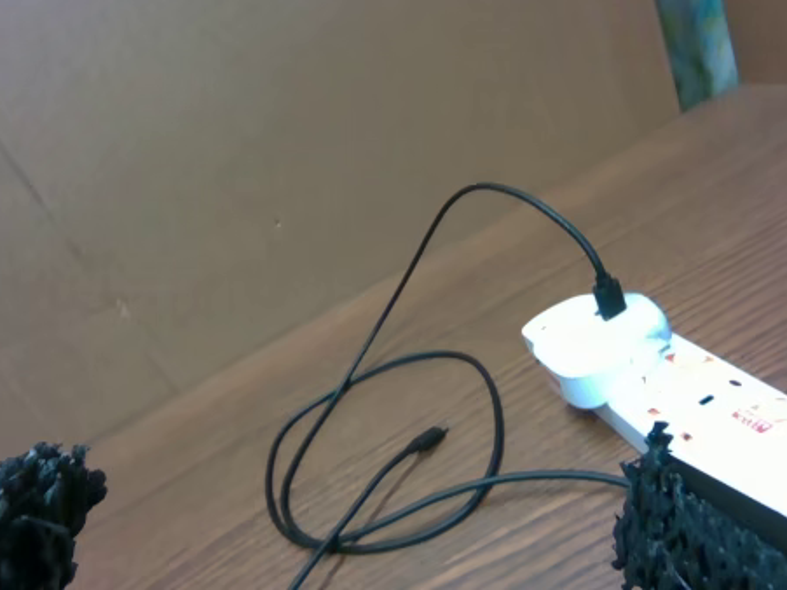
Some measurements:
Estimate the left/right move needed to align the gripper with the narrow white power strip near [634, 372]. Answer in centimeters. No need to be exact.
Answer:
right 15 cm
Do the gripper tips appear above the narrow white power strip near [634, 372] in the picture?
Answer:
no
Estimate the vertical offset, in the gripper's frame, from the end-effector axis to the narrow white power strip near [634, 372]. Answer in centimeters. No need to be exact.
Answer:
down 10 cm
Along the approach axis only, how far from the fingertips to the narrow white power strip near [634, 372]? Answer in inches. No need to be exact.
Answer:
7 in
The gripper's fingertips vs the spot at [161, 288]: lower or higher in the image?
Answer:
lower
